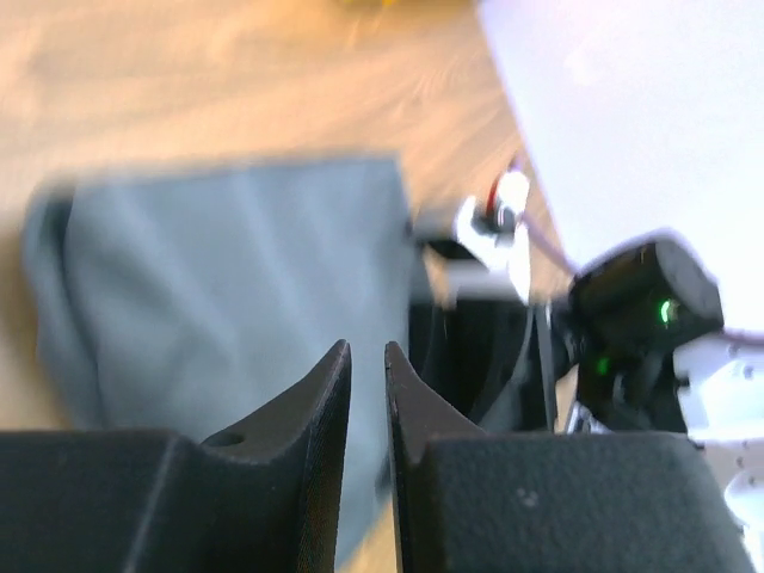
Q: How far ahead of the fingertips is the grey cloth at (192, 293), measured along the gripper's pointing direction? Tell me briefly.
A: It's 5 cm.
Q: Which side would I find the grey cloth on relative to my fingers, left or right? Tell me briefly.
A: The grey cloth? left.
